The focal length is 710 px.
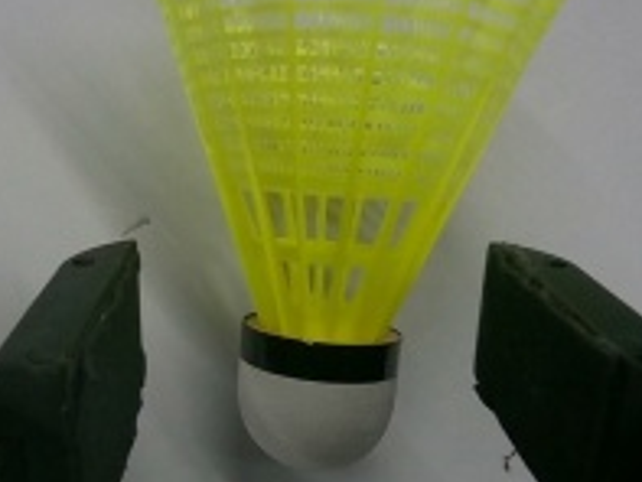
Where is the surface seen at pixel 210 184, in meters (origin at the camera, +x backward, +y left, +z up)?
(-0.136, 0.022, 0.011)

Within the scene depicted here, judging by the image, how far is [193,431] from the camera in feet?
0.412

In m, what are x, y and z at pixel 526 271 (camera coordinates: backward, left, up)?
(-0.093, -0.026, -0.004)

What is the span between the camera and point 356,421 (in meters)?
0.108

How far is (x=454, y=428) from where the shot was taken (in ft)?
0.455

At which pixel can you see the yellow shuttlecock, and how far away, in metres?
(353,141), 0.097 metres

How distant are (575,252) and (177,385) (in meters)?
0.087

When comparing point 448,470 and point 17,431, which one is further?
point 448,470

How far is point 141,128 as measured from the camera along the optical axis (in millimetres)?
135

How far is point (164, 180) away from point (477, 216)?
64 mm

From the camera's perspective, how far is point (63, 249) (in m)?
0.126

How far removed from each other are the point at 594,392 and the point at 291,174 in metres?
0.048

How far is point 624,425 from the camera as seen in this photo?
0.072m

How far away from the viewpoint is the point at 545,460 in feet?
0.278

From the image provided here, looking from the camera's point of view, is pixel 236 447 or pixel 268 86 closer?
pixel 268 86

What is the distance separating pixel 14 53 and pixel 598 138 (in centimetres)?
12.3

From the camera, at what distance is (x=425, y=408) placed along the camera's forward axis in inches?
5.43

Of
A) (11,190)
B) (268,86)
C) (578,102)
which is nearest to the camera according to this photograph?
(268,86)
